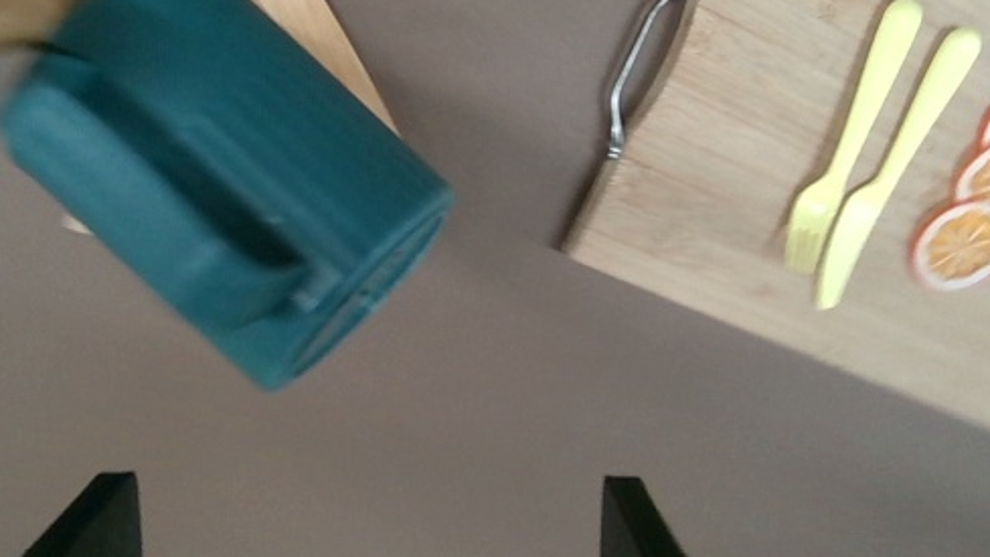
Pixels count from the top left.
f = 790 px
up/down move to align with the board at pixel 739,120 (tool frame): up by 9.7 centimeters
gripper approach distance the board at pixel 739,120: 28.5 centimeters
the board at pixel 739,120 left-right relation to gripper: right
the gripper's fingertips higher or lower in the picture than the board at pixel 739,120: lower
